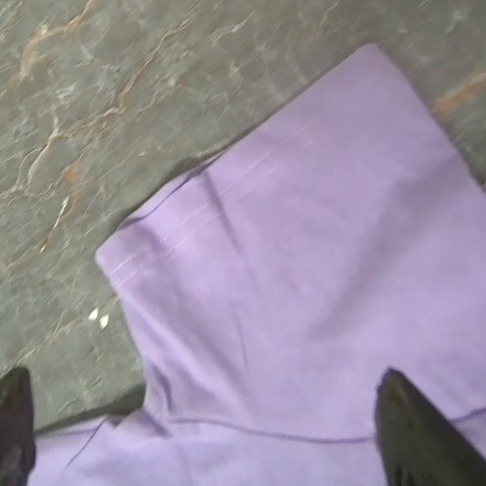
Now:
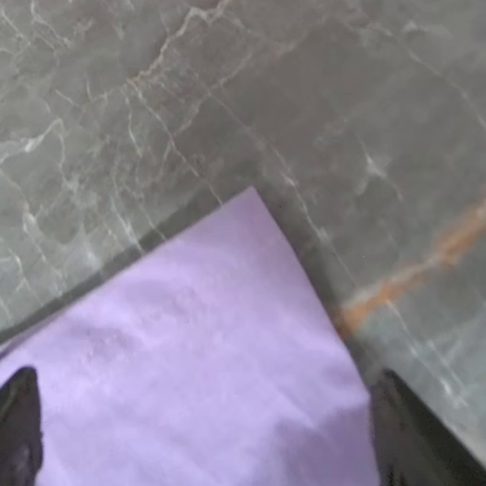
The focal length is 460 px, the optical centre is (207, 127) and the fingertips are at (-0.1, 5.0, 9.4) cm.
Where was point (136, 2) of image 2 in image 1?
out of view
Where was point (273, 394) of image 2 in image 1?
[392, 166]
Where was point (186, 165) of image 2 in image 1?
[334, 28]
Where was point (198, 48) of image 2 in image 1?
out of view
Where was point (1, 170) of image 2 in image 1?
[217, 44]
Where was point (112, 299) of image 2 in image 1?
[285, 117]
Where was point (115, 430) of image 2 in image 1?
[287, 199]
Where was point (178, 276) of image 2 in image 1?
[326, 98]
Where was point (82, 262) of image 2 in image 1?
[266, 92]
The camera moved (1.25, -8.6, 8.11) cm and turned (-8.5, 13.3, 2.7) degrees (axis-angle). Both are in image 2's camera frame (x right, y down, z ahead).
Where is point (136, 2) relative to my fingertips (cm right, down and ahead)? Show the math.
Match in image 1: out of view, so can't triangulate
Depth by eye ~ 13.5 cm
Right of the camera ~ -2.1 cm
Down from the camera ~ -3.5 cm
Offset = (right, down, depth) - fingertips = (-2.1, -3.5, 13.5) - (-0.1, 5.0, 9.4) = (-2.0, -8.5, 4.1) cm
Is that point where the fingertips would close? no
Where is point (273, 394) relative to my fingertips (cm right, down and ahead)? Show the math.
Match in image 1: (392, 166)
Lens distortion: small
Without the rotation = (392, 166) rotated by (8.5, -13.3, -2.7) degrees = (276, 91)
Disparity in y = 91 - 394 = -303 px
Pixels from centre = 91 - 127 = -36 px
Depth = (focal length * move down - pixels from centre * move ahead) / disparity = (460 * (-8.6) - (-36) * 8.11) / (-303) = (-3956 - (-291.96)) / (-303) = -3664.04 / (-303) = 12.1 cm
Right of the camera ~ 1.8 cm
Down from the camera ~ 6.6 cm
Offset = (right, down, depth) - fingertips = (1.8, 6.6, 12.1) - (-0.1, 5.0, 9.4) = (1.9, 1.6, 2.7) cm
Is that point where the fingertips would close? no
